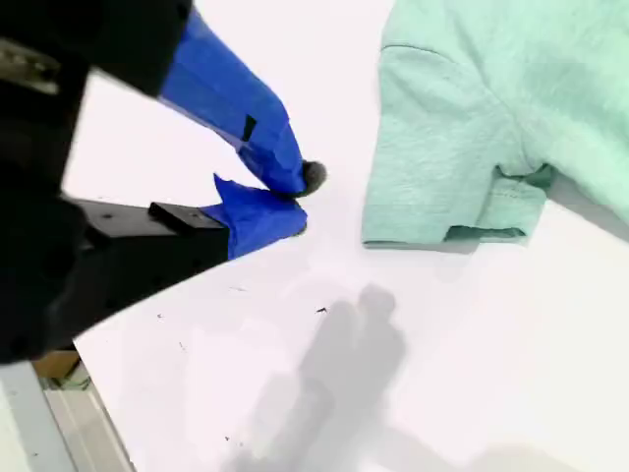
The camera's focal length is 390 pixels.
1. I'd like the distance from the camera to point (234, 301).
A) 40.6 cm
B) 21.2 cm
B) 21.2 cm
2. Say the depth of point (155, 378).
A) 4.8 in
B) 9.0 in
B) 9.0 in
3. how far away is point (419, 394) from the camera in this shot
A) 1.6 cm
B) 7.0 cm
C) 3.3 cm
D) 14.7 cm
D) 14.7 cm
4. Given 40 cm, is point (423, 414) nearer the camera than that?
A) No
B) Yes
B) Yes
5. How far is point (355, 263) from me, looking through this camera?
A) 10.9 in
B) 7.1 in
B) 7.1 in
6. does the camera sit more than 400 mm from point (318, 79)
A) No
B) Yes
A) No
